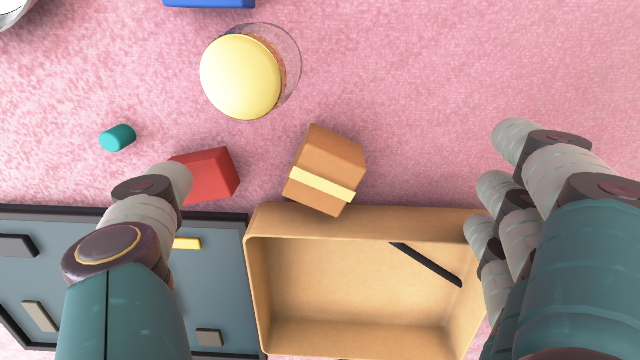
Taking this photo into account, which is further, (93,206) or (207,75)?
(93,206)

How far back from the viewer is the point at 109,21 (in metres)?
0.207

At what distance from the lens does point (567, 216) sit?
0.291 ft

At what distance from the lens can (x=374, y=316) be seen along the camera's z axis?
0.351 meters

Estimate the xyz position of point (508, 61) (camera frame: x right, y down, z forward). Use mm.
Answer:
(137, -86, 207)

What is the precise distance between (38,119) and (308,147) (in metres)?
0.244

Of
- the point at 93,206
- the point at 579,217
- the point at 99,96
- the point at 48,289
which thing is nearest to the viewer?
the point at 579,217

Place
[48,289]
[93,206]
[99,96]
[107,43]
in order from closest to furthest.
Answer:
[107,43], [99,96], [93,206], [48,289]

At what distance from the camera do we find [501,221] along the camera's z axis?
0.160 meters

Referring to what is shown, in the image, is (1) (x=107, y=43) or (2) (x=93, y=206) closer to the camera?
(1) (x=107, y=43)

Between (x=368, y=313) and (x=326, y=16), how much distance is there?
320 millimetres

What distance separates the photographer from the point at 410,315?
0.347 meters

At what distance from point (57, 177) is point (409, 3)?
34.7 cm

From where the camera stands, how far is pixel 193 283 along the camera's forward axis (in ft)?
1.070

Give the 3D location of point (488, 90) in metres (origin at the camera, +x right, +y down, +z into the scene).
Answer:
(0.129, -0.068, 0.217)

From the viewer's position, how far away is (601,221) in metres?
0.080

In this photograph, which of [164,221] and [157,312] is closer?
[157,312]

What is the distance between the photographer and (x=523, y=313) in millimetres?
69

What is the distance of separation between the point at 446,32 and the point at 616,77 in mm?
132

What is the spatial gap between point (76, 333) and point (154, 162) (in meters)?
0.202

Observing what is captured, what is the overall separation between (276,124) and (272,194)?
70 millimetres

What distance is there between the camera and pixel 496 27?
0.197 metres

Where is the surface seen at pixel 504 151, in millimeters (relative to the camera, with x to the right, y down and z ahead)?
(107, -17, 165)
